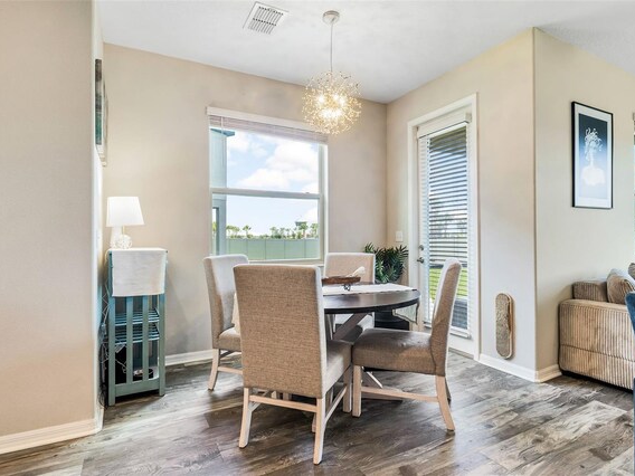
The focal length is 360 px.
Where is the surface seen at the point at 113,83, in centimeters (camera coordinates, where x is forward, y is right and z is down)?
(301, -172, -130)

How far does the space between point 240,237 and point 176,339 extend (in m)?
1.11

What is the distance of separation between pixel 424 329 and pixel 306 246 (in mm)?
1625

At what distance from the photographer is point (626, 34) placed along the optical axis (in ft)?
9.56

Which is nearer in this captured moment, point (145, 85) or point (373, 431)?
point (373, 431)

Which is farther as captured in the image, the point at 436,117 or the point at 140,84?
the point at 436,117

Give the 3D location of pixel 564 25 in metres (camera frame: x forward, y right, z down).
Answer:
(2.78, 1.93, -1.67)

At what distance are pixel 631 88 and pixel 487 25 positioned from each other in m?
2.05

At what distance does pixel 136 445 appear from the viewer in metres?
1.93

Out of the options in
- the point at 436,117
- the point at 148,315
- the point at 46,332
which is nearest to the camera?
the point at 46,332

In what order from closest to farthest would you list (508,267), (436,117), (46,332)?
(46,332) → (508,267) → (436,117)

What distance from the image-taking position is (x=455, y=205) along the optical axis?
366cm

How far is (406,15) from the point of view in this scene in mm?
2630

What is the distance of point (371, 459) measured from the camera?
5.84 ft

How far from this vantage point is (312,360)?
1.74 meters

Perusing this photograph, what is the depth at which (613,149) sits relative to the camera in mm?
3341

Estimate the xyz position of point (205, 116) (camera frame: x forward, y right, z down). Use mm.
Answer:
(3366, -1058, -1144)

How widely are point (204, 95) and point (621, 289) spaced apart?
3.88 m

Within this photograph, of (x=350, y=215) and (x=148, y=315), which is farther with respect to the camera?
(x=350, y=215)

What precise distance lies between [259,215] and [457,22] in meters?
2.40

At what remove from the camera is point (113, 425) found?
7.01 ft

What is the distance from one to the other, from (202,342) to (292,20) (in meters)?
2.83

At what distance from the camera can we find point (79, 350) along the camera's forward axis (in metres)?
2.03
